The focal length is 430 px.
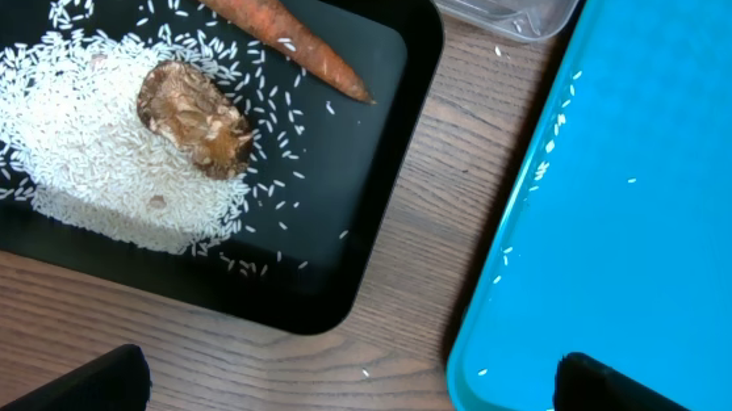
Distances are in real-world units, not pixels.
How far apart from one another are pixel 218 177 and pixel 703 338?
13.41 inches

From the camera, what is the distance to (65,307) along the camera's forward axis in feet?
0.833

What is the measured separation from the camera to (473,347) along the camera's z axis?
281 mm

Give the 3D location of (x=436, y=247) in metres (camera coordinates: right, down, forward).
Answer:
(0.045, 0.027, 0.272)

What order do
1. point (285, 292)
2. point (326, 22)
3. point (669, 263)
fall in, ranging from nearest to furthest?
point (326, 22) → point (285, 292) → point (669, 263)

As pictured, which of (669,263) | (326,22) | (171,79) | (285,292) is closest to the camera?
(171,79)

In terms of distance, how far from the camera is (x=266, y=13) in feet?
0.721

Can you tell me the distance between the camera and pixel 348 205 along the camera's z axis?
26.0 centimetres

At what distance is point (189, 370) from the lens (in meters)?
0.268

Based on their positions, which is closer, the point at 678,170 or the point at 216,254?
the point at 216,254

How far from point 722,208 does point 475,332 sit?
0.597 feet

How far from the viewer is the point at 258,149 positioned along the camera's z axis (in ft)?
0.817

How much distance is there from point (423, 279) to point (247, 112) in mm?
149

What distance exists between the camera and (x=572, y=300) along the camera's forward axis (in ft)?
0.932

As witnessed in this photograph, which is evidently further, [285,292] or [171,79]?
[285,292]

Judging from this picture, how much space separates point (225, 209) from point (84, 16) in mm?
129

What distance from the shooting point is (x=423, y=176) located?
0.868 feet

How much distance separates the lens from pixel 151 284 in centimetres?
24.4

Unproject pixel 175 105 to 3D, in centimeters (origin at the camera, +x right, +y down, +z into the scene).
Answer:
(-9.9, -5.2, 21.9)

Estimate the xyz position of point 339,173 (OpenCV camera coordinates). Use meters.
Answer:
(-0.016, -0.019, 0.256)

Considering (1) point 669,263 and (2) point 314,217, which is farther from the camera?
(1) point 669,263

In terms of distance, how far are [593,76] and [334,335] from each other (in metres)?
0.227

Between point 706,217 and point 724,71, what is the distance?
9.2cm
